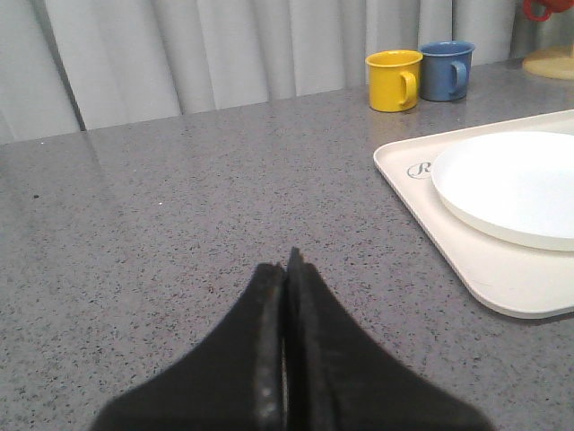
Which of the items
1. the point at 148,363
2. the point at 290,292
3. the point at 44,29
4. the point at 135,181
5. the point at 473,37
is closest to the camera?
the point at 290,292

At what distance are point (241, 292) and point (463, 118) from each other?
0.395 metres

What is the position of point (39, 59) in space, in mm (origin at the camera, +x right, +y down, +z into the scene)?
(-360, -197, 644)

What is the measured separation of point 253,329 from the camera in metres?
0.084

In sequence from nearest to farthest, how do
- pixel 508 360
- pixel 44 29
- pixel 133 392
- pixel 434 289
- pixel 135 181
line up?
pixel 133 392 → pixel 508 360 → pixel 434 289 → pixel 135 181 → pixel 44 29

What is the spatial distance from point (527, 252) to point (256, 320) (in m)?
0.315

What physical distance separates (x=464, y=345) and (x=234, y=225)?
0.227m

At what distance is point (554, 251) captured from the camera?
336mm

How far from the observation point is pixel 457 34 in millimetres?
745

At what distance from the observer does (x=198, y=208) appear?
0.459 meters

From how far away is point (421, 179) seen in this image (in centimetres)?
45.2

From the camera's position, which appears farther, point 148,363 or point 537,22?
point 537,22

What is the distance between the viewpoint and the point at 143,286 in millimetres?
361

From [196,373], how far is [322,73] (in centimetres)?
70.6

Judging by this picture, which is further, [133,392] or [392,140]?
[392,140]

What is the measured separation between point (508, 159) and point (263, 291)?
1.414 ft

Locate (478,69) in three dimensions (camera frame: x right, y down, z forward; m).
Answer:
(0.320, -0.211, 0.743)

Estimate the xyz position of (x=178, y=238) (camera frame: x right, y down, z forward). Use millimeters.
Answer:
(-102, 40, 414)

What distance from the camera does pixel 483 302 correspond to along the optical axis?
0.297 m

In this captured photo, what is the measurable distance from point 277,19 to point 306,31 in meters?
0.049

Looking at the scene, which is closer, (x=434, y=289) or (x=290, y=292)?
(x=290, y=292)

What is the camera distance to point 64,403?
0.905 feet

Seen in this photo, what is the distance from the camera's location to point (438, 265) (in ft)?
1.117
